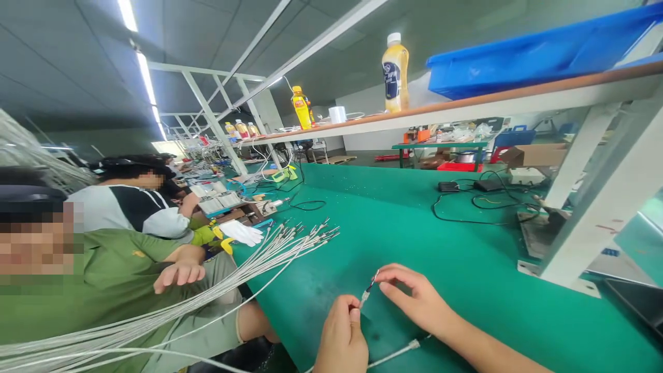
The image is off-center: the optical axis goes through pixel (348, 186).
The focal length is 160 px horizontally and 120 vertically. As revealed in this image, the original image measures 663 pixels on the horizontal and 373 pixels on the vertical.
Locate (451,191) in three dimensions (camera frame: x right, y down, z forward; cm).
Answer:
(47.9, 2.9, 75.8)

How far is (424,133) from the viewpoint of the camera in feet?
8.591

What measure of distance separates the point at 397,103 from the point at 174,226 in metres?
1.262

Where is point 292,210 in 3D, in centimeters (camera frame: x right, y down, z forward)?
(-26.3, 15.4, 77.4)

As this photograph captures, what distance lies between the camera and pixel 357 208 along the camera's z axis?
71.1 centimetres

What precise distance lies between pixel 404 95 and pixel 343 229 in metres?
0.559

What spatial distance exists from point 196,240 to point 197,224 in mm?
195

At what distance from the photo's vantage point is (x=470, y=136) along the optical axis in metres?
2.097

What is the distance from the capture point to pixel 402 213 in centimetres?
62.8

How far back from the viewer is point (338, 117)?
0.526 meters

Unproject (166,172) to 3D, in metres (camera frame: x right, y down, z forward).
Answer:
(-1.123, -0.116, 1.005)

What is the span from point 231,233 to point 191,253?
19.7 centimetres

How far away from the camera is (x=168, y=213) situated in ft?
2.751

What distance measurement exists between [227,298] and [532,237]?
3.755 ft

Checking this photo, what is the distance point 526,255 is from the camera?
38.9 centimetres

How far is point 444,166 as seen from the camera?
2.808 metres

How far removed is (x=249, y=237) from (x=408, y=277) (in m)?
0.534

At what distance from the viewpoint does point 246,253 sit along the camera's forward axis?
0.555m
